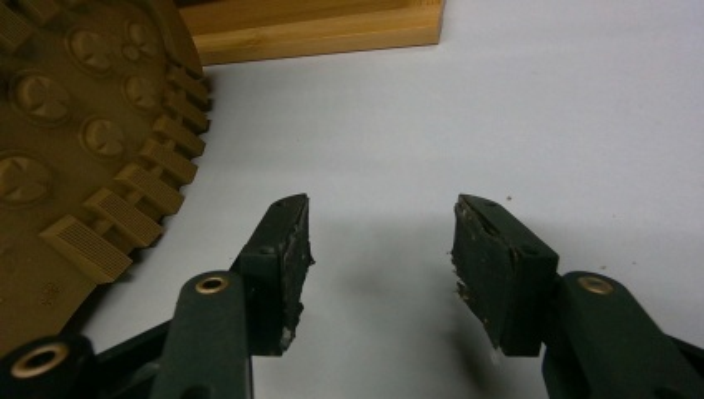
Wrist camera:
Which is more close to camera, the point at (x=645, y=253) or the point at (x=170, y=285)?
Answer:
Should be the point at (x=645, y=253).
how far away is the point at (x=691, y=167) from the camera in this shot
Answer in millimetres. A rough figure will do.
Answer:
I'd estimate 115 mm.
How far away from the viewer does the point at (x=684, y=138) sit, in millimetres? A rough figure will do.
Answer:
Depth: 122 mm.
Give an estimate of the distance between the point at (x=311, y=344) and the point at (x=645, y=253). Answer in millimetres. A rough figure will do.
Answer:
That's roughly 104 mm.
